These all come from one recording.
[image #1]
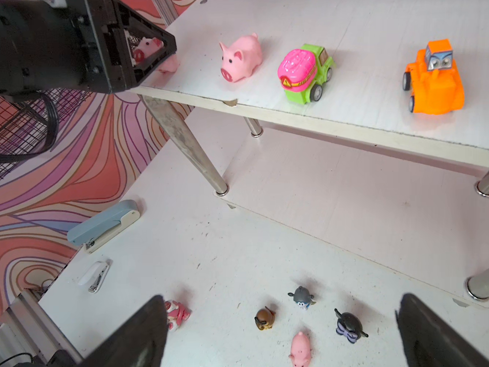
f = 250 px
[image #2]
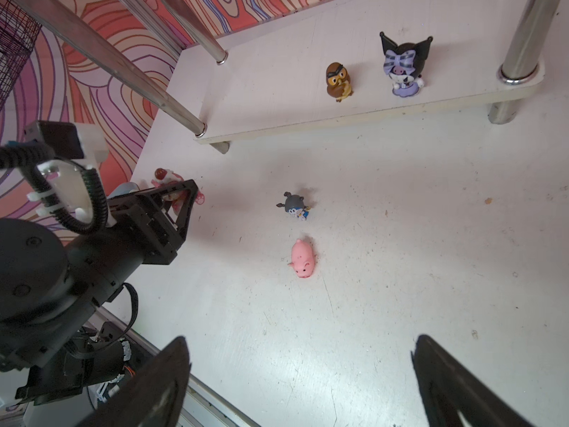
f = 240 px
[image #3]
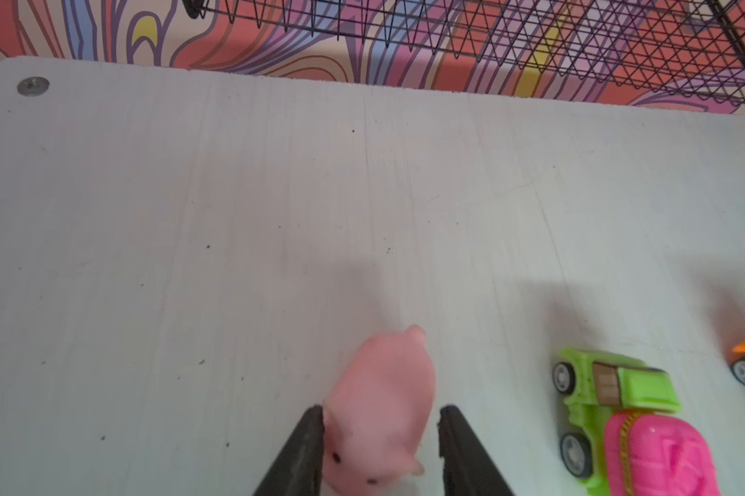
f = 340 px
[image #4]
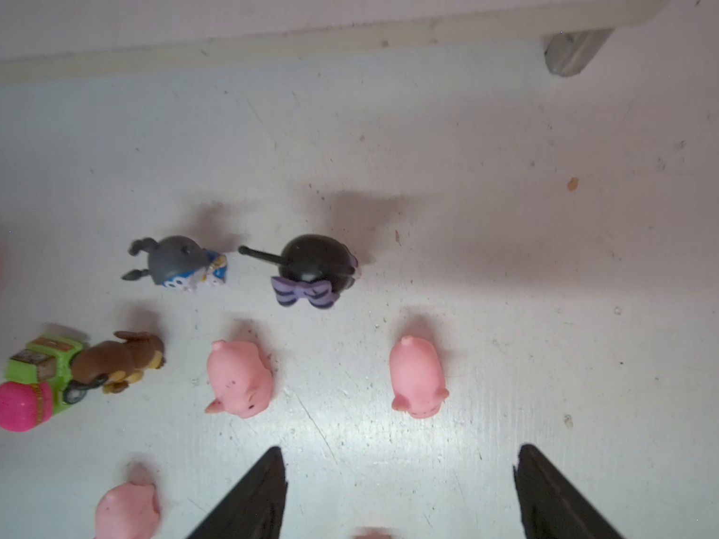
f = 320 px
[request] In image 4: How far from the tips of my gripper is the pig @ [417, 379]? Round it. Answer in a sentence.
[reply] The gap is 3 inches.
